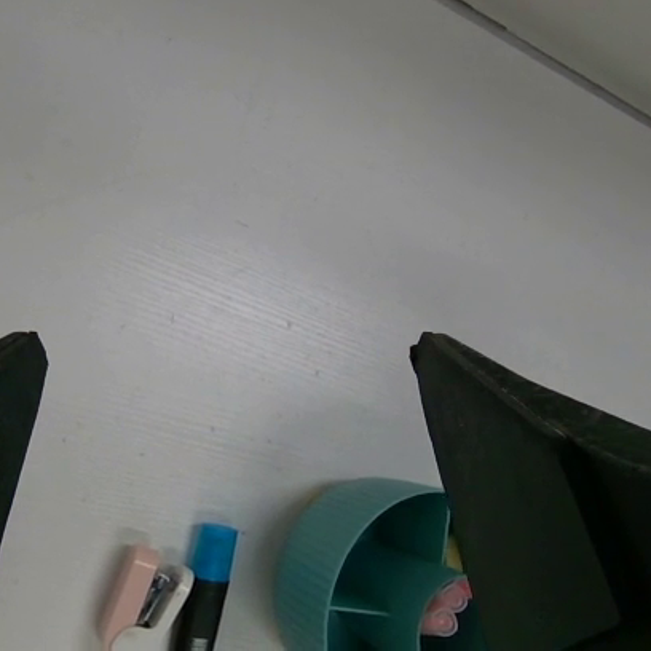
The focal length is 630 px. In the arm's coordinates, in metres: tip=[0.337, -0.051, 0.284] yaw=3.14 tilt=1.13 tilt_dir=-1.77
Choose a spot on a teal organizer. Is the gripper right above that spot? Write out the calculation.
Teal organizer: pixel (361, 570)
Going straight down, the gripper lands at: (83, 384)
Offset right in the image ~ 0.167 m
Offset up in the image ~ -0.116 m
Image right, in the arm's axes = (cos(yaw), sin(yaw)) = (cos(3.14), sin(3.14)) = (-1.000, 0.002)
Image up, in the arm's axes = (-sin(yaw), cos(yaw)) = (-0.002, -1.000)
Move = offset right * image right + offset up * image up = 0.167 * (-1.000, 0.002) + (-0.116) * (-0.002, -1.000) = (-0.167, 0.116) m
New position = tip + move = (0.337, -0.051) + (-0.167, 0.116) = (0.170, 0.065) m
Length of the move = sqrt((-0.167)**2 + 0.116**2) = 0.203 m
Lined up (within 0.02 m)? 0.203 >= 0.02, so no
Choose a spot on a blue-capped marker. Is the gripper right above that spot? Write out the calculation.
Blue-capped marker: pixel (214, 543)
Going straight down, the gripper lands at: (83, 384)
Offset right in the image ~ 0.085 m
Offset up in the image ~ -0.101 m
Image right, in the arm's axes = (cos(yaw), sin(yaw)) = (cos(3.14), sin(3.14)) = (-1.000, 0.002)
Image up, in the arm's axes = (-sin(yaw), cos(yaw)) = (-0.002, -1.000)
Move = offset right * image right + offset up * image up = 0.085 * (-1.000, 0.002) + (-0.101) * (-0.002, -1.000) = (-0.085, 0.101) m
New position = tip + move = (0.337, -0.051) + (-0.085, 0.101) = (0.252, 0.050) m
Length of the move = sqrt((-0.085)**2 + 0.101**2) = 0.132 m
Lined up (within 0.02 m)? 0.132 >= 0.02, so no
